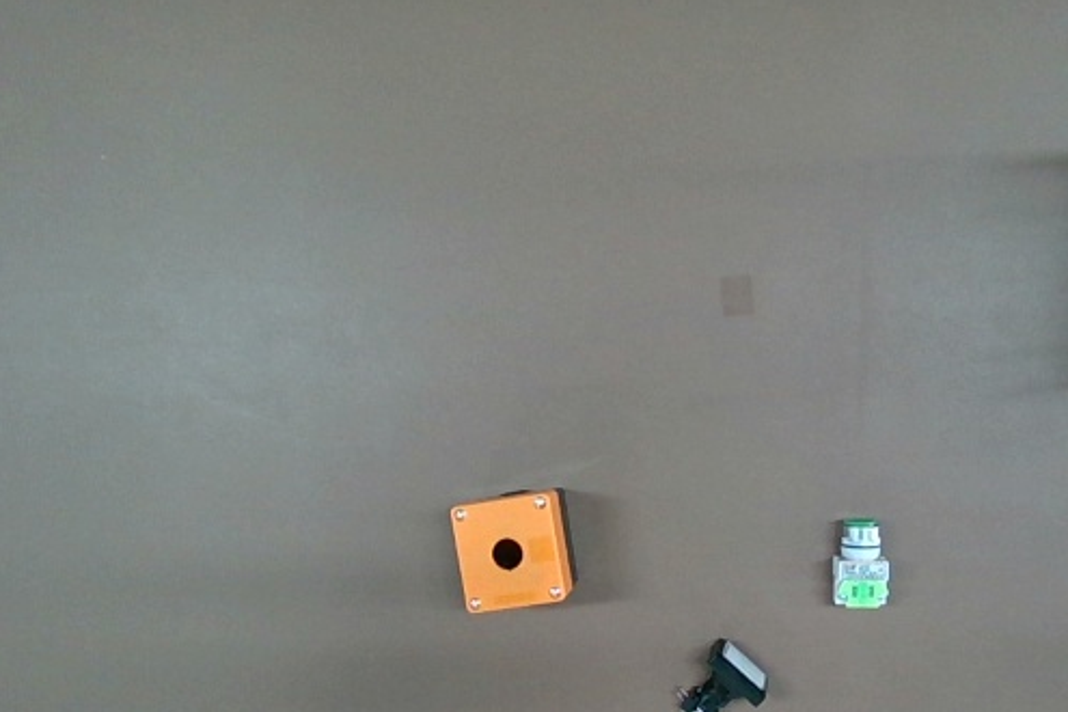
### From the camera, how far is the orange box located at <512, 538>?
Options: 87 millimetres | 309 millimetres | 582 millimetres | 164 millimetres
582 millimetres

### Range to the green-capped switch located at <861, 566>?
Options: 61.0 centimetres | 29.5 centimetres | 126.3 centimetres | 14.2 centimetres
61.0 centimetres

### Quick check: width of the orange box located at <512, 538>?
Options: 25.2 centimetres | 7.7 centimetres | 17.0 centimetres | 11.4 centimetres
7.7 centimetres

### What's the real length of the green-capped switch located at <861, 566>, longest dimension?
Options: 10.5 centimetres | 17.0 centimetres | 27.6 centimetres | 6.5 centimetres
6.5 centimetres

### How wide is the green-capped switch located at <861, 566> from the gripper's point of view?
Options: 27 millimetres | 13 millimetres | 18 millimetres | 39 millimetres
39 millimetres

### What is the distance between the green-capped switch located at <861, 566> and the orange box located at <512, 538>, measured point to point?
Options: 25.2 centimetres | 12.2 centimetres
25.2 centimetres

